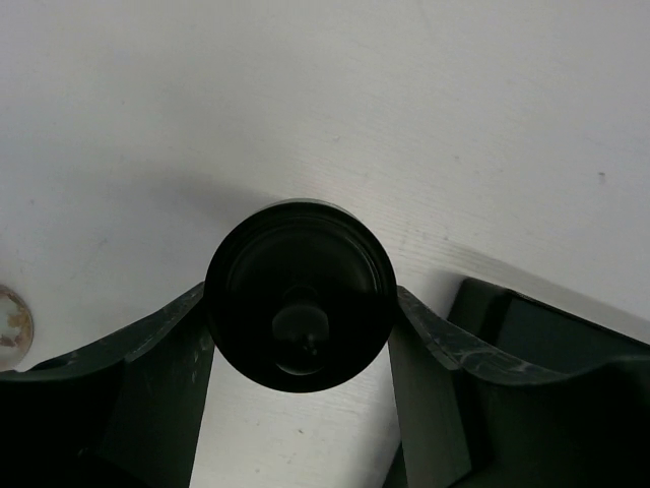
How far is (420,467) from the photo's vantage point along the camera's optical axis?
0.095 meters

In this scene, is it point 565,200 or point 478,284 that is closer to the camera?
point 478,284

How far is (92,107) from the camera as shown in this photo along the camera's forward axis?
25.7 cm

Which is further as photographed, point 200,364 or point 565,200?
point 565,200

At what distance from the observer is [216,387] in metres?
0.285

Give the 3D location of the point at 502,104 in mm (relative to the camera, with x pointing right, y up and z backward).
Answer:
(140, 108, -299)

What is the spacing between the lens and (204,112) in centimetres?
26.8

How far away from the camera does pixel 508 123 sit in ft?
0.987

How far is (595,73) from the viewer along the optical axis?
0.308m

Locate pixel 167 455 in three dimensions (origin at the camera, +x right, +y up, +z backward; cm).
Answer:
(-3.6, -5.0, -9.6)

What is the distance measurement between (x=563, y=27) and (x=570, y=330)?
227 mm

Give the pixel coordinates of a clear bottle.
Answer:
(300,259)

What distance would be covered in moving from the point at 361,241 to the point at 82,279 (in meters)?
0.220

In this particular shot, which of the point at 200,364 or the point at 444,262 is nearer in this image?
the point at 200,364

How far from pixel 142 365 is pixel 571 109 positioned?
35.1cm

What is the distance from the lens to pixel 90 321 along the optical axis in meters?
0.268

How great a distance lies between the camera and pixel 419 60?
0.287m

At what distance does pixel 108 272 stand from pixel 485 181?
28.0cm
